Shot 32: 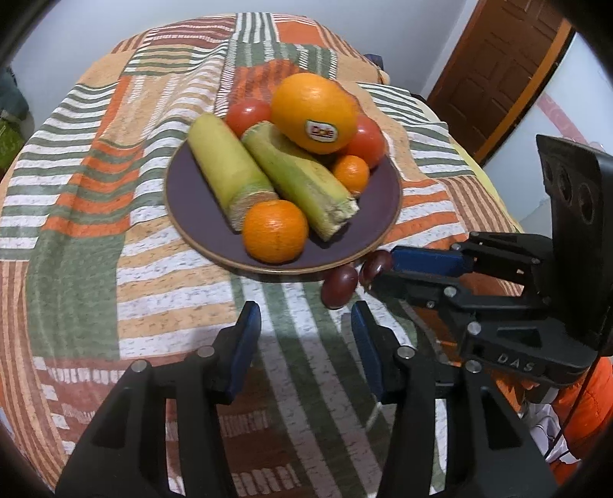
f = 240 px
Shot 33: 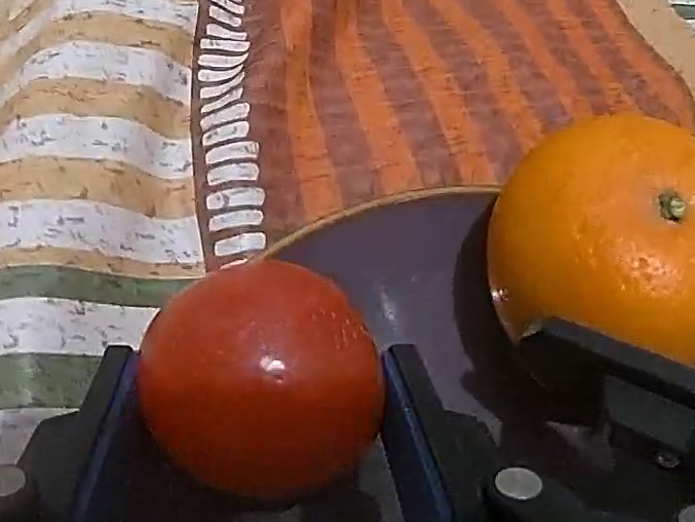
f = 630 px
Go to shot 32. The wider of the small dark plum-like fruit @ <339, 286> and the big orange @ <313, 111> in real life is the big orange.
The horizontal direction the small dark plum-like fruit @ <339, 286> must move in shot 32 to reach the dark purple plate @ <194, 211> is left.
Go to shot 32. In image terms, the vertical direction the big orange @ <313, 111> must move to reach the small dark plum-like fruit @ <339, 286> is down.
